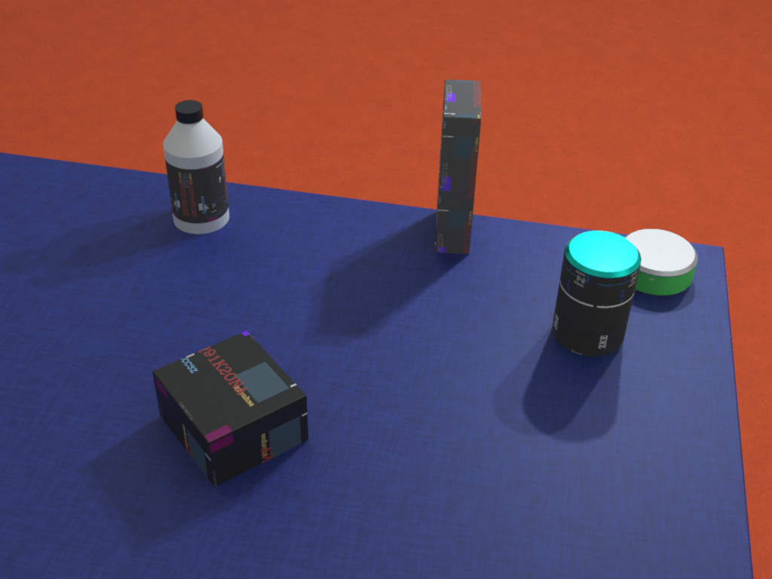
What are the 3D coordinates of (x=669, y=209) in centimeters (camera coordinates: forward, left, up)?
(262.1, -72.8, 20.4)

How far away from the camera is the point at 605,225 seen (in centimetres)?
256.4

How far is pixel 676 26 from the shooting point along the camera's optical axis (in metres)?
3.478

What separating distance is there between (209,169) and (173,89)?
2031mm

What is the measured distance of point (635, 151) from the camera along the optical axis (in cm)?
284.2

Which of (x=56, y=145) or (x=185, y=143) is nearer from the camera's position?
(x=185, y=143)

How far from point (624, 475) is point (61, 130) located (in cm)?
233.7

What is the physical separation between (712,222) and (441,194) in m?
1.653

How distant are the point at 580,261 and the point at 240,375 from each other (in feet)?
1.114

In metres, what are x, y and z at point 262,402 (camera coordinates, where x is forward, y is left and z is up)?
(0.897, 0.108, -0.099)

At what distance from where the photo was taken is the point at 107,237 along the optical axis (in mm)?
1178

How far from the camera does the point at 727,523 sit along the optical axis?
34.54 inches

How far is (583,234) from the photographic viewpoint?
1.013m

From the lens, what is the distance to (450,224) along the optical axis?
1141mm

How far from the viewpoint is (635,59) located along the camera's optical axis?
3.275m

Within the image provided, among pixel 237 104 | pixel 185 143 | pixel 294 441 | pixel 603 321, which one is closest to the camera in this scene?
pixel 294 441
